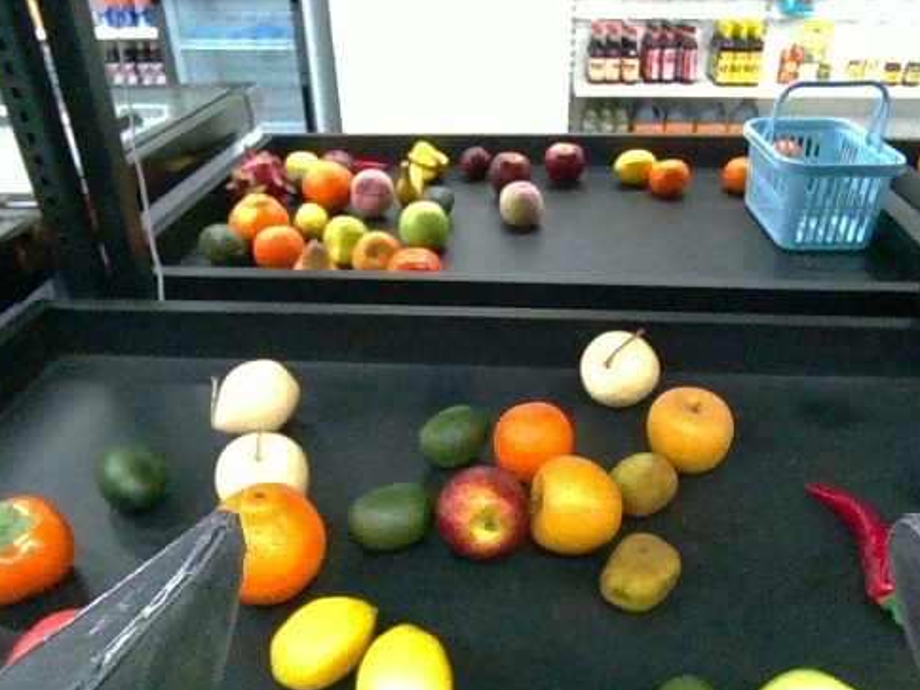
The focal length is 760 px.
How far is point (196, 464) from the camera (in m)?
0.79
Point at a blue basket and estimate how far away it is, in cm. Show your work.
Location: (818, 200)
Edges: (749, 166), (903, 166)
Apparent size = 903 - 749 = 154 px
Physical size ≈ 27.7 cm
Depth = focal length × physical size / apparent size = 760 × 27.7 / 154 = 136.7 cm
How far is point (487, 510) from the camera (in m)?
0.64
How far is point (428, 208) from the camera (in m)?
1.33
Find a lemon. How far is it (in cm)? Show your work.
Location: (320, 645)
Edges: (272, 644), (369, 644)
Apparent size = 369 - 272 = 97 px
Physical size ≈ 7.0 cm
Depth = focal length × physical size / apparent size = 760 × 7.0 / 97 = 54.8 cm
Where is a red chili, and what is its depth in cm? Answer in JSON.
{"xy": [856, 514], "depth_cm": 69.3}
